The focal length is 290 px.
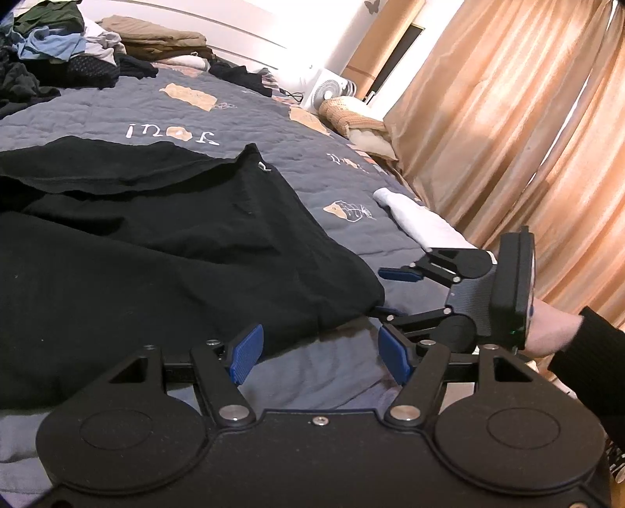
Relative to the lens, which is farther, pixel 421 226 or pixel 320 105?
pixel 320 105

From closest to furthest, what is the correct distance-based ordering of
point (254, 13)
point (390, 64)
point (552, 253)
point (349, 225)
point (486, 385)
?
point (486, 385) < point (349, 225) < point (552, 253) < point (254, 13) < point (390, 64)

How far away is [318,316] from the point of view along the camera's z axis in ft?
0.85

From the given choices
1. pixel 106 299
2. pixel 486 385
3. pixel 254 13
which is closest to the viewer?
pixel 486 385

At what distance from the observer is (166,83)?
76.9 cm

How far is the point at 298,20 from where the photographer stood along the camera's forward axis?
1.52 meters

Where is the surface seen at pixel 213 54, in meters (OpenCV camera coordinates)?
(-0.613, -1.152, 1.273)

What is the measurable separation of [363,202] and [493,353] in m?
0.58

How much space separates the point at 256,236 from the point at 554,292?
1475mm

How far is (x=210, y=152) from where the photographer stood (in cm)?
48.9

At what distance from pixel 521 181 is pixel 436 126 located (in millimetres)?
623

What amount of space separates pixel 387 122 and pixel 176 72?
124.8 cm

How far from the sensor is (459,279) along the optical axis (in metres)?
0.28

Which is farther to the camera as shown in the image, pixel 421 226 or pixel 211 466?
pixel 421 226

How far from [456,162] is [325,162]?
1.11 m

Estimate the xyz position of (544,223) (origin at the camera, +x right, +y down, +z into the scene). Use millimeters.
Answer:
(1092, -170, 1121)

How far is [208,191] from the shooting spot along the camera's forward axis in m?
0.36

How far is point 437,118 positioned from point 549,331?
5.383 feet

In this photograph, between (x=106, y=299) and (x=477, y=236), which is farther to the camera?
(x=477, y=236)

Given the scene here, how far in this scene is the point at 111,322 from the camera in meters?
0.16

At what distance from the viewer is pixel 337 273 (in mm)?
322

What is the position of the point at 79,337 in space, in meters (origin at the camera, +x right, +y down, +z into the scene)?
(-0.163, 0.054, 0.141)

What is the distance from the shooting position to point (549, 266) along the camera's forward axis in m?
1.11
